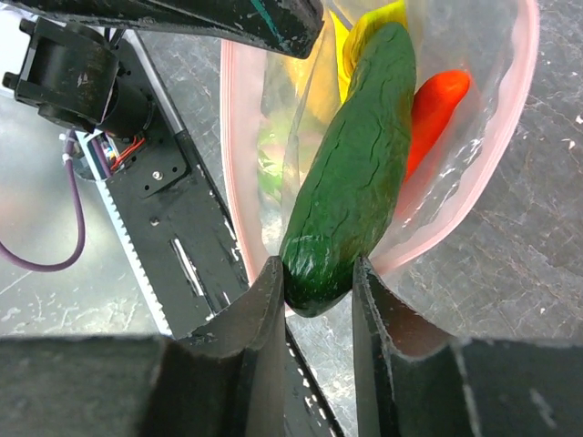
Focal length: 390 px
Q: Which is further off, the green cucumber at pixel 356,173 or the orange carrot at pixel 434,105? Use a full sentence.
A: Of the green cucumber at pixel 356,173 and the orange carrot at pixel 434,105, the more remote from the camera is the orange carrot.
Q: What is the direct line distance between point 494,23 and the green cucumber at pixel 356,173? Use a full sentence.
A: Between point 494,23 and the green cucumber at pixel 356,173, the distance is 348 mm.
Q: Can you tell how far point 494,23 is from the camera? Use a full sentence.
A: The range from the camera to point 494,23 is 380 mm.
